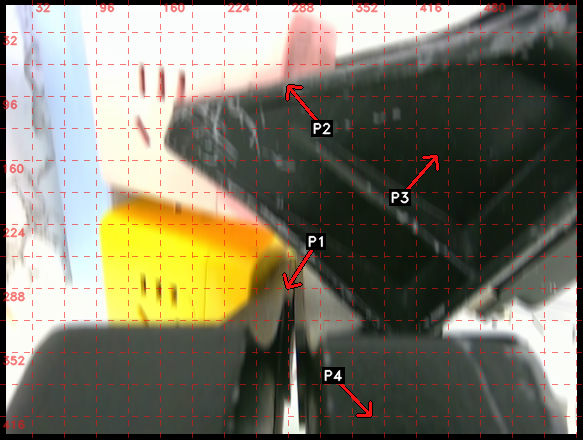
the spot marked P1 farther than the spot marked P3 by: 4 cm
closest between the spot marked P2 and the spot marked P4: the spot marked P4
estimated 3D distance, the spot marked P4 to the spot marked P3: 5 cm
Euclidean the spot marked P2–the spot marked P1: 6 cm
